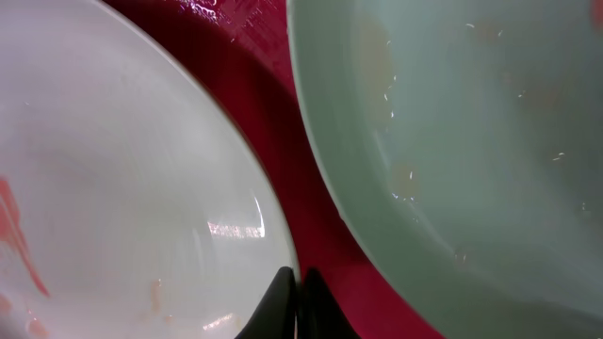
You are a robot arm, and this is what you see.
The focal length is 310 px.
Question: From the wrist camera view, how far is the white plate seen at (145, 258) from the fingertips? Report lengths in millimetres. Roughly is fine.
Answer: 64 mm

